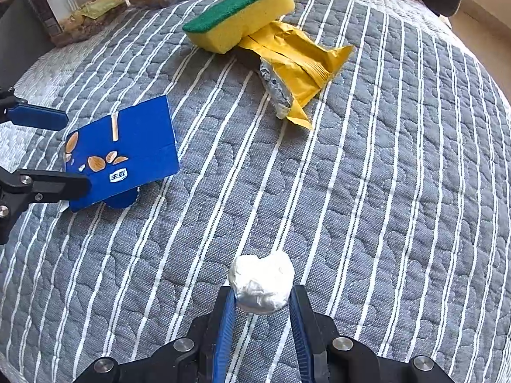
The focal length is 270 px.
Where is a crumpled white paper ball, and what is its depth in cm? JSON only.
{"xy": [260, 282], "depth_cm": 12.9}
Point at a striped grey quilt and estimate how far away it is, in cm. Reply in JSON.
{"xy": [392, 181], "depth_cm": 18.4}
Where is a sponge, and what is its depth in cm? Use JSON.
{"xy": [244, 17], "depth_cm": 17.9}
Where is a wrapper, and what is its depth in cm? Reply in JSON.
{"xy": [296, 67], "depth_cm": 19.5}
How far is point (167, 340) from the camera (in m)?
0.156
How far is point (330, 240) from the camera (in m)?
0.177
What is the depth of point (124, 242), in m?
0.175
